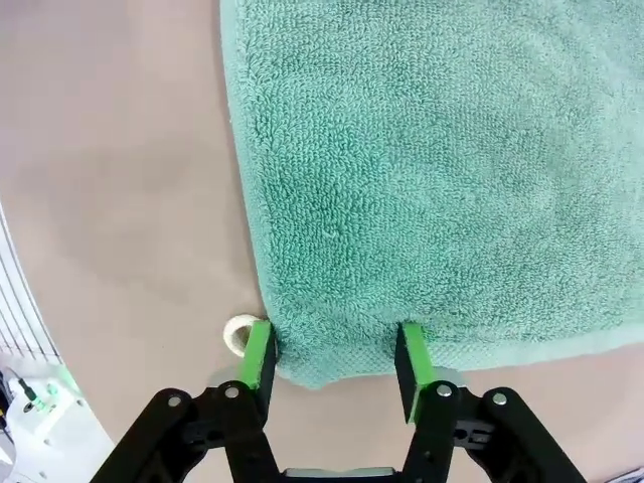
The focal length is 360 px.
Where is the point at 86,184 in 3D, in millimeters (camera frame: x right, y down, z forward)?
(-100, -27, 129)

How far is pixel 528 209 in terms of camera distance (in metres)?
0.126

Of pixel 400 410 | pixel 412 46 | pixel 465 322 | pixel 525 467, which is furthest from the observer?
pixel 400 410

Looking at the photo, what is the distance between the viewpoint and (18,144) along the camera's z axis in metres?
0.121

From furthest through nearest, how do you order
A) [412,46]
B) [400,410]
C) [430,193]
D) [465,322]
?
1. [400,410]
2. [465,322]
3. [430,193]
4. [412,46]

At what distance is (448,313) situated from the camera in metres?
0.146

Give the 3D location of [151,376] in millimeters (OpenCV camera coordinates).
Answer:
(-92, 68, 173)

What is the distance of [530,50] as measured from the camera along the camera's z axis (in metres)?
0.101

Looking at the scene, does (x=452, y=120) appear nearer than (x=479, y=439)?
No

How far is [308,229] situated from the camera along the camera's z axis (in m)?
0.133

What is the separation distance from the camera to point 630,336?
152 millimetres

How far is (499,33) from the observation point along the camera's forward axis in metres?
0.100

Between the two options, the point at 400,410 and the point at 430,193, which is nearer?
the point at 430,193

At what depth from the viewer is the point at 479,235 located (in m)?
0.132

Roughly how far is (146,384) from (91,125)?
13.7cm

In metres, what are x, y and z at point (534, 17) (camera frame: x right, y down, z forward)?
(0.075, -0.083, 0.095)

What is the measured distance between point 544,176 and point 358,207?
0.074 metres

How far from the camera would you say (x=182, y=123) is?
119 mm

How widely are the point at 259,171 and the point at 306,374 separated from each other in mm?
95

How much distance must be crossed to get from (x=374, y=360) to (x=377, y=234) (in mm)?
61

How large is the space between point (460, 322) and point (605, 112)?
4.32 inches

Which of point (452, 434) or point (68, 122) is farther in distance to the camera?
point (68, 122)

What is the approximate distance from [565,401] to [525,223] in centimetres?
13.0
